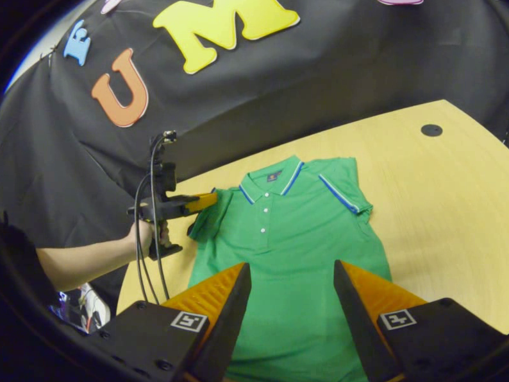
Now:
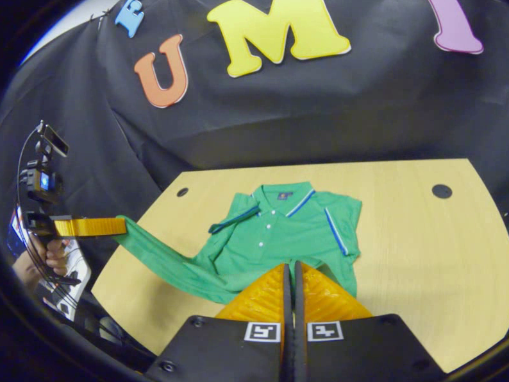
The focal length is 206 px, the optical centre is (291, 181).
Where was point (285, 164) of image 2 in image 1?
[266, 148]
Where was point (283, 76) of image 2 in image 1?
[240, 59]
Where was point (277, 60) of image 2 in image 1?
[231, 45]
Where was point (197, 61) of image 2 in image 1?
[152, 68]
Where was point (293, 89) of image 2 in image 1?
[253, 69]
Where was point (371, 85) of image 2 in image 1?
[328, 47]
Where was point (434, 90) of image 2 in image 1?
[389, 40]
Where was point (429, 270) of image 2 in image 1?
[454, 205]
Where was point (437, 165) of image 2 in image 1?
[418, 109]
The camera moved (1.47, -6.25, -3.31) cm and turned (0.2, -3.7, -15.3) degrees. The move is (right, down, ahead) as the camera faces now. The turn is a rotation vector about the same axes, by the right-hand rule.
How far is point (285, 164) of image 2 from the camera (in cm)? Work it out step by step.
Match in image 1: (266, 148)
Lens distortion: too large to triangulate
Estimated depth ≈ 68.4 cm
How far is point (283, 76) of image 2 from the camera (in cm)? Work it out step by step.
Match in image 1: (240, 59)
Lens distortion: too large to triangulate
Estimated depth ≈ 47.0 cm
